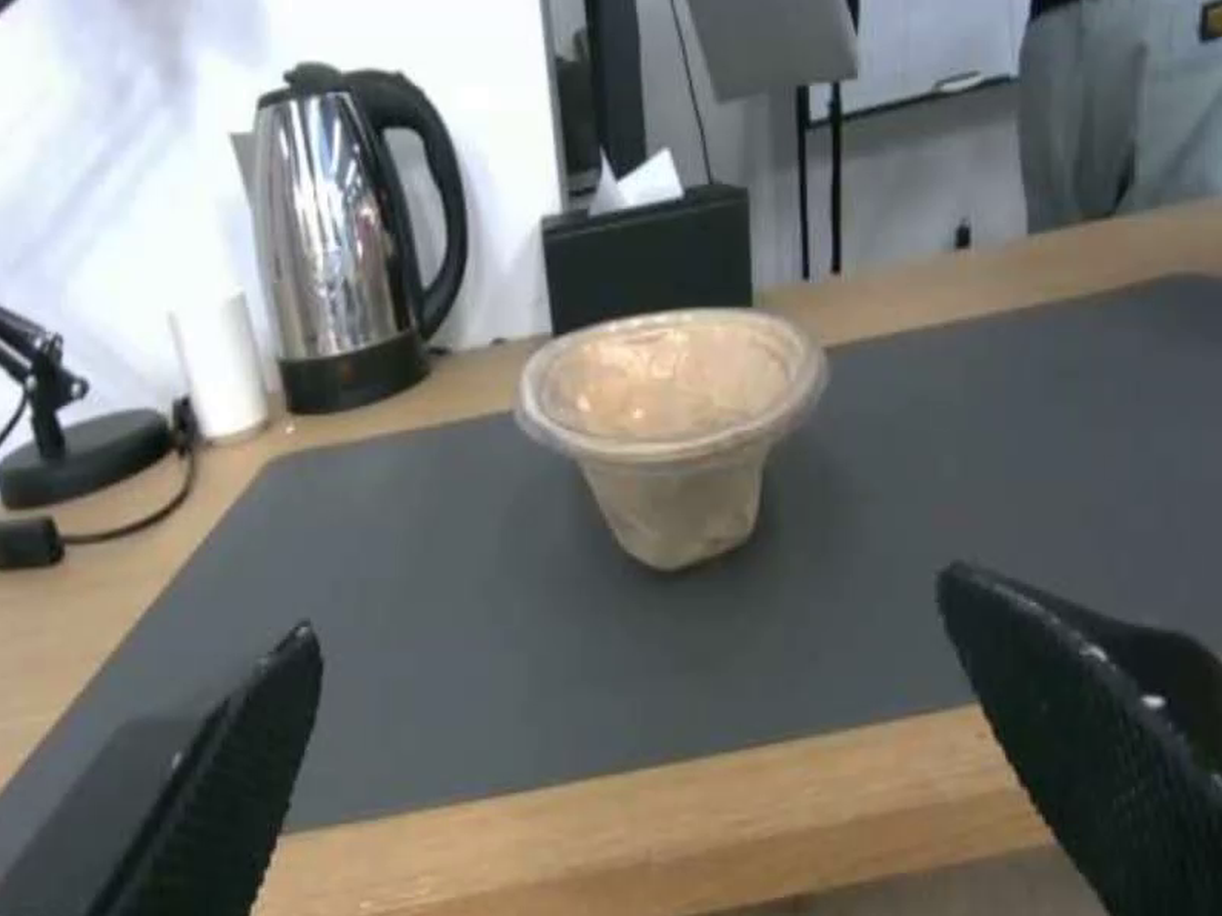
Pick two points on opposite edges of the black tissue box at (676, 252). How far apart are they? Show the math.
Actual size ≈ 19.7 cm
Opposite edges: (546, 272), (748, 242)
Size in pixels = √((748 − 546)² + (272 − 242)²) = 204 px
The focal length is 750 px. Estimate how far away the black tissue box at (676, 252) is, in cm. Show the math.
Distance from the camera = focal length × actual size ÷ size in pixels = 750 × 19.7 ÷ 204 = 72.4 cm
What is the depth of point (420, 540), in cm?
44.5
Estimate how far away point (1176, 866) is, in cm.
7.7
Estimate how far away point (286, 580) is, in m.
0.429
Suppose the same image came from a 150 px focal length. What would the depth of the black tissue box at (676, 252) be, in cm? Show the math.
Distance from the camera = focal length × actual size ÷ size in pixels = 150 × 19.7 ÷ 204 = 14.5 cm
